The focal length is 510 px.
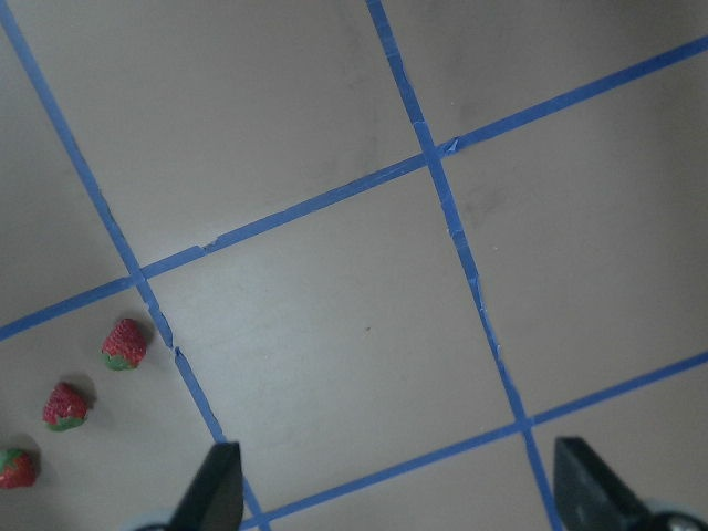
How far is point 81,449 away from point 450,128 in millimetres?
402

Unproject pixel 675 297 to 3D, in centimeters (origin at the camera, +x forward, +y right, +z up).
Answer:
(41.3, 25.8, -2.4)

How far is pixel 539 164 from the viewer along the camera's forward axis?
386 mm

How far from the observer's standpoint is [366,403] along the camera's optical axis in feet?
1.411

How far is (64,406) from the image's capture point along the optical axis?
15.67 inches

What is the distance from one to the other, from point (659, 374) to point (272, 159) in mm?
362

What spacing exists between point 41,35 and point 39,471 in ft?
1.156

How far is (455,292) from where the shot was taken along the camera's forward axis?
409mm

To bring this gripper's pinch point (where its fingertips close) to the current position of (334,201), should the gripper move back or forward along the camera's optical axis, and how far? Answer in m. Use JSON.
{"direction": "forward", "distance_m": 0.229}

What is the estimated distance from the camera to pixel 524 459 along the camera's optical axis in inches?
17.57

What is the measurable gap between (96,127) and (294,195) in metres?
0.151

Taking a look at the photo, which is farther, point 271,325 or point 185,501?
point 271,325

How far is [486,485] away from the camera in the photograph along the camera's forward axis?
0.452 metres

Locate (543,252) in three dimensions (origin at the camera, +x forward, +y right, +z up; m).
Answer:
(0.402, 0.147, 0.011)

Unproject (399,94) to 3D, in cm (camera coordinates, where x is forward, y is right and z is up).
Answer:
(37.2, 3.2, 12.5)

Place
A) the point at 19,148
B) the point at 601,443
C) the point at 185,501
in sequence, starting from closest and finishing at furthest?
the point at 185,501, the point at 19,148, the point at 601,443

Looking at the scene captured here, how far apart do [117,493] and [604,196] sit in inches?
18.66

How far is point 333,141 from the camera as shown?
379 mm

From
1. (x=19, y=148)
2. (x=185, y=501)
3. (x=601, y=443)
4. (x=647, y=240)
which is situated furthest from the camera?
(x=601, y=443)

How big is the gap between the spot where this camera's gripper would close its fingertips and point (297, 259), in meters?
0.254

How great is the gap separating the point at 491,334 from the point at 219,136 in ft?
0.860

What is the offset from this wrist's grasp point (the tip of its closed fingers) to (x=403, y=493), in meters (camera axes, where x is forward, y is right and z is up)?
(0.292, 0.030, -0.142)

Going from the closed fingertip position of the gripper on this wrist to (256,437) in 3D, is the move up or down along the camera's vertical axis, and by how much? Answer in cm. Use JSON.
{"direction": "down", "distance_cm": 8.7}

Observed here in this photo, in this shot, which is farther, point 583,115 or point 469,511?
point 469,511

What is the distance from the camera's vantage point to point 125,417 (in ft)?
1.407

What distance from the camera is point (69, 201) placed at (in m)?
0.386

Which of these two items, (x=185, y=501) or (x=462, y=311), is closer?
(x=185, y=501)
